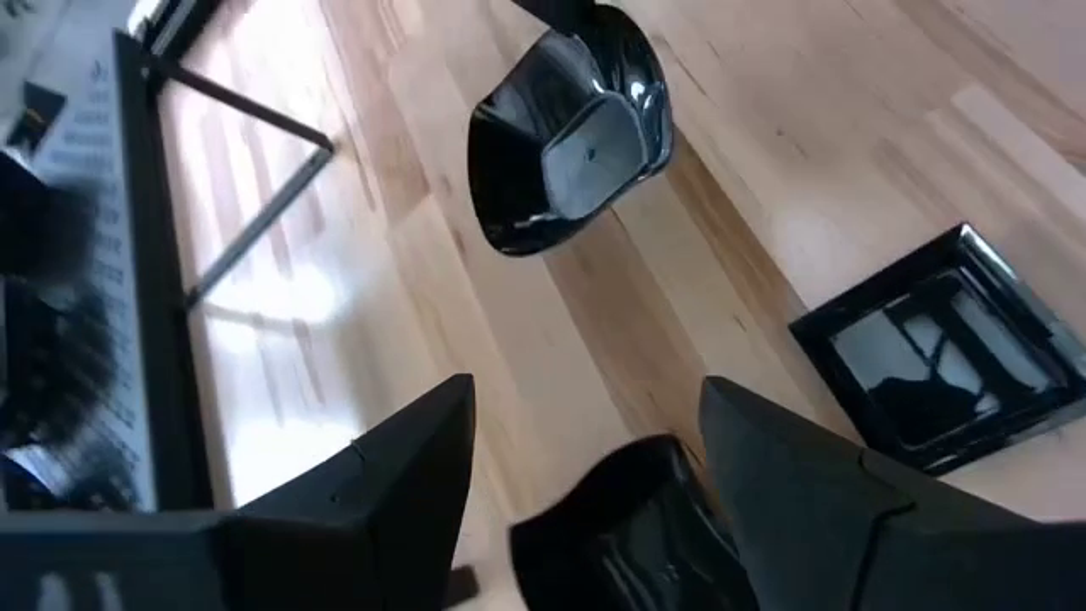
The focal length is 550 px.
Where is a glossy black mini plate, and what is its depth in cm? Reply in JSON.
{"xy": [947, 358], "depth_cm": 17.3}
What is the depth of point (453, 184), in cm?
32.0
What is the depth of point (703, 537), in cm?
20.9
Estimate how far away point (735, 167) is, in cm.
23.0
